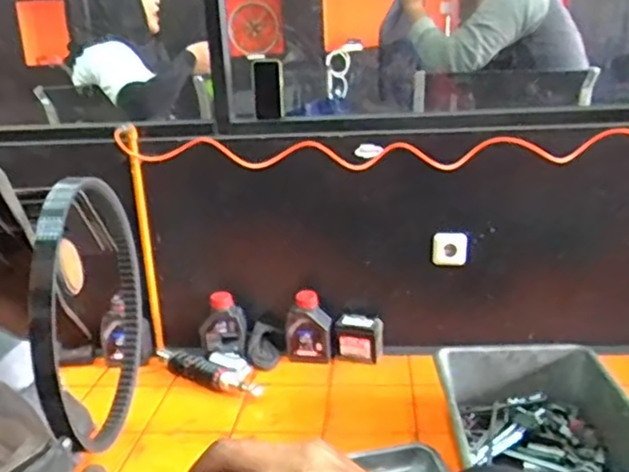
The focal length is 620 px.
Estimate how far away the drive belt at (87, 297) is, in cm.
66.0
